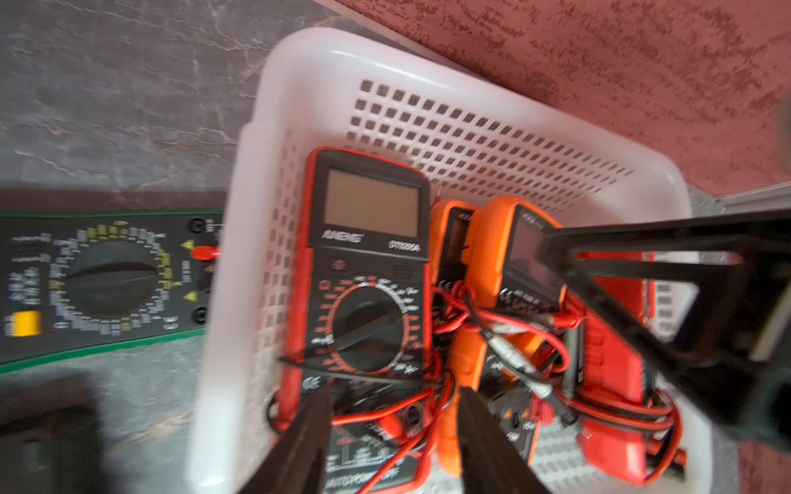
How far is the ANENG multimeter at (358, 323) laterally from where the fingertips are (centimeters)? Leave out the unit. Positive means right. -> -2.0
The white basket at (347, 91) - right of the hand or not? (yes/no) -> No.
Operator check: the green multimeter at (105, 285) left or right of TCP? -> left
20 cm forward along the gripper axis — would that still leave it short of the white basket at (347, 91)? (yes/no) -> No.
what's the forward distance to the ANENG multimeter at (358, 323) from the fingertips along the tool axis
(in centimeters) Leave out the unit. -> 5.9
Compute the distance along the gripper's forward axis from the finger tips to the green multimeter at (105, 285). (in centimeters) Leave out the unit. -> 7.5
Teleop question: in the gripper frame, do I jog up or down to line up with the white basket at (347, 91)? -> up
